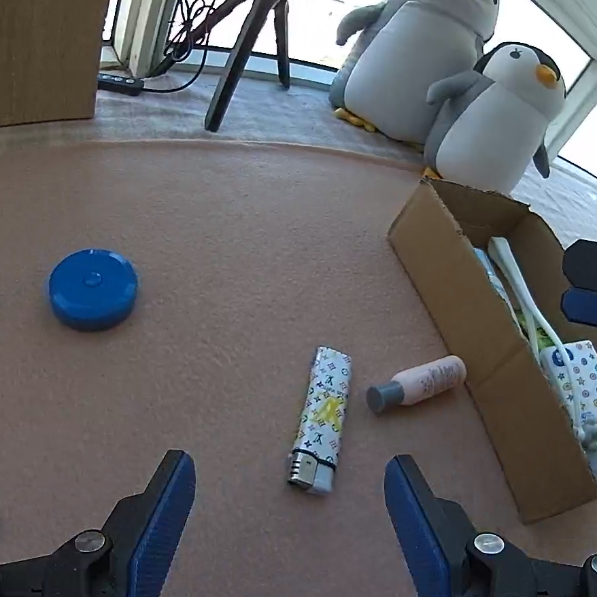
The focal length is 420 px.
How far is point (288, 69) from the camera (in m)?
0.432
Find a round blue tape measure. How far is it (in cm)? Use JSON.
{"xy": [92, 285], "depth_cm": 19.8}
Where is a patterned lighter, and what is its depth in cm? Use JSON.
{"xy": [312, 463], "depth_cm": 19.0}
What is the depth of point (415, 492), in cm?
9.4
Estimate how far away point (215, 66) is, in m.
0.420
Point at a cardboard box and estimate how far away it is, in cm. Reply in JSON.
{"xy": [436, 230], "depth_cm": 27.3}
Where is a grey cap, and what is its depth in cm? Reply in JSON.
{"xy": [383, 396], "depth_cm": 22.1}
